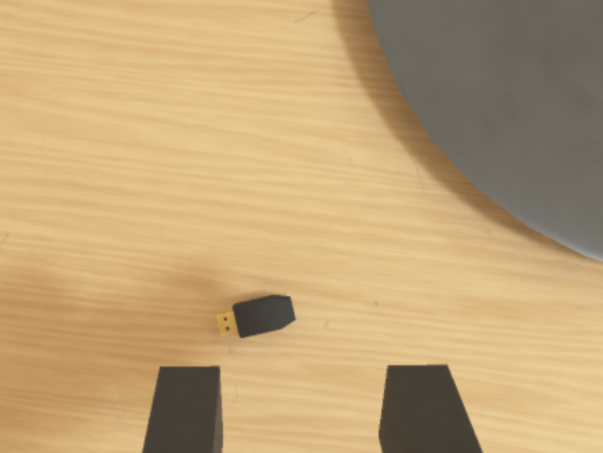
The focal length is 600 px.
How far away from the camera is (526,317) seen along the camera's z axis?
0.224 metres

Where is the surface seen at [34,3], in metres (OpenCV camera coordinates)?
(-0.099, -0.083, 0.217)

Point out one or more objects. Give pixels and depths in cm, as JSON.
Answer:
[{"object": "plug", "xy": [257, 317], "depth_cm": 21.3}]

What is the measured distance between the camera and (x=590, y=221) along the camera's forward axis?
0.210m

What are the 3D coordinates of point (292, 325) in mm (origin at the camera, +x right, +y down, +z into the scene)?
(-3, 37, 221)

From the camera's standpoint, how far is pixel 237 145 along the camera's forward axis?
0.220 meters

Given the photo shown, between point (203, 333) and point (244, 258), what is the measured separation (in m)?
0.032

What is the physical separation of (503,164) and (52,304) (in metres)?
0.170

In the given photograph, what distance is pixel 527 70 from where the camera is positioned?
21.6 centimetres

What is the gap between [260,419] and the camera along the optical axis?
0.725 feet

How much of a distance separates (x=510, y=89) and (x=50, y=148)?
166mm

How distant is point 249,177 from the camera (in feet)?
0.722

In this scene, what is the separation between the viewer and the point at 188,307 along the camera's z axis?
8.65 inches

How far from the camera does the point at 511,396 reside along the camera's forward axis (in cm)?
22.4
